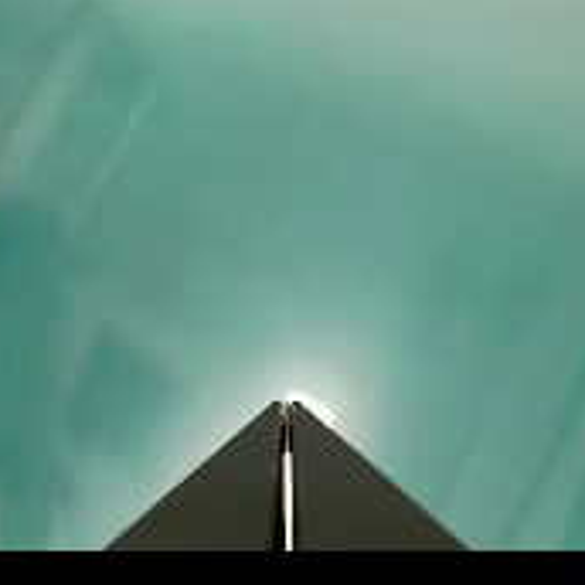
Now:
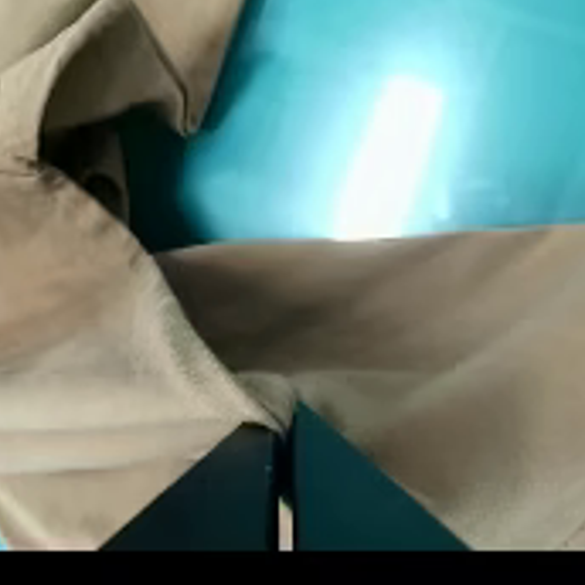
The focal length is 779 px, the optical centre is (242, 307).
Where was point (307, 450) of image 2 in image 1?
on the gripper
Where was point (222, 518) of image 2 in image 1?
on the gripper
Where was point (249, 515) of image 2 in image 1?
on the gripper
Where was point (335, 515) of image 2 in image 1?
on the gripper
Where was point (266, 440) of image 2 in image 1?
on the gripper
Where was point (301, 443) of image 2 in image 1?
on the gripper
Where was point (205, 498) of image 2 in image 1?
on the gripper
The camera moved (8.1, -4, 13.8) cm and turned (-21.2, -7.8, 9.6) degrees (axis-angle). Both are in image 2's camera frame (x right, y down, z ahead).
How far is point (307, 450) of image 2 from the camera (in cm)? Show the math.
In image 1: it moves with the camera, so can't triangulate
Depth ≈ 14.0 cm
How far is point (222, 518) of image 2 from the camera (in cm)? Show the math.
In image 1: it moves with the camera, so can't triangulate
Depth ≈ 11.2 cm
